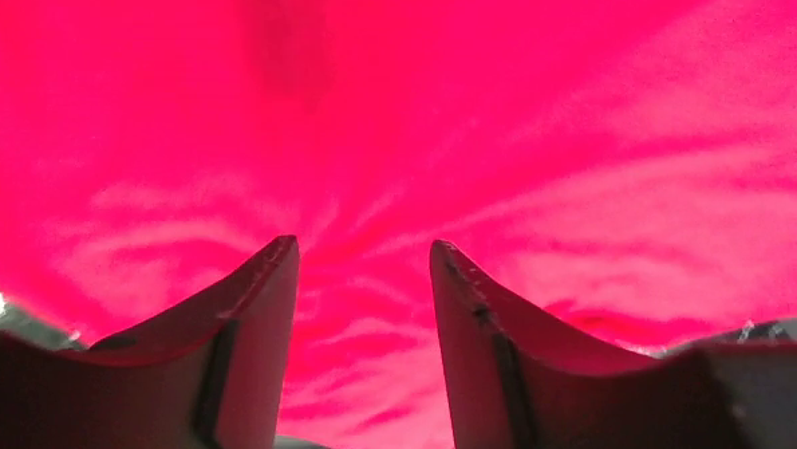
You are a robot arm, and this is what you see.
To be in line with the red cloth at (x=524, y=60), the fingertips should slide 1.9 inches to the right.
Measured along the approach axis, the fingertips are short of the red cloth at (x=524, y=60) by 1.9 inches.
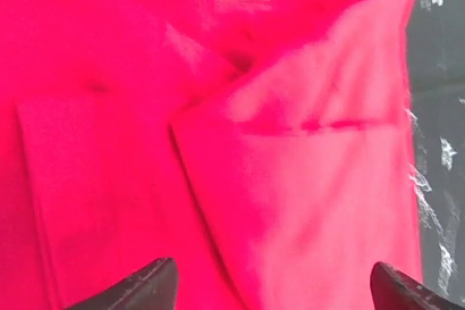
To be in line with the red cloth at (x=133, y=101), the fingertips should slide 2.0 inches to the left.
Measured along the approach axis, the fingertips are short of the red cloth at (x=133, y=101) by 2.0 inches.
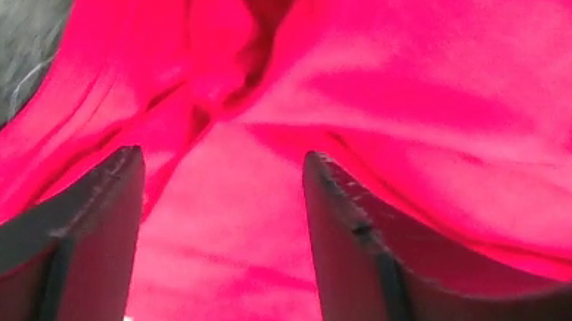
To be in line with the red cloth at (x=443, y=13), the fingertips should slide 3.2 inches to the right.
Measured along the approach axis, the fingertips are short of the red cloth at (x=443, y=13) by 3.1 inches.
